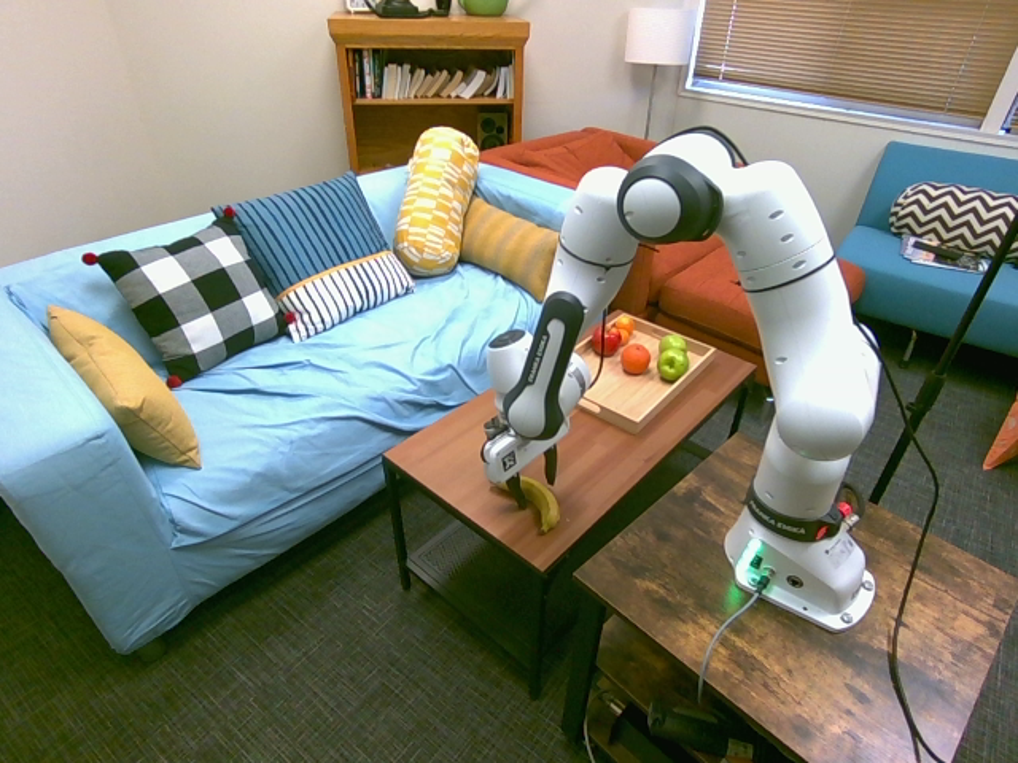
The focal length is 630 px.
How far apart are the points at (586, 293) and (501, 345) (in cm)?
21.4
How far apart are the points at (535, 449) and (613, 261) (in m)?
0.428
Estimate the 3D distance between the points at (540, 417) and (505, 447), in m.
0.171
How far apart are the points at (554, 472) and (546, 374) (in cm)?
35.8
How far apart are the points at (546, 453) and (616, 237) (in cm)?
50.8
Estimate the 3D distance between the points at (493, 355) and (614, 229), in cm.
31.7
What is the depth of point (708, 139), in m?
0.787
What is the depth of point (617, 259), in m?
0.878
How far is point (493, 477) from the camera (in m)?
1.128
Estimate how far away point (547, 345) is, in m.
0.925
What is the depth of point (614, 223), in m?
0.845
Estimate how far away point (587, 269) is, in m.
0.886
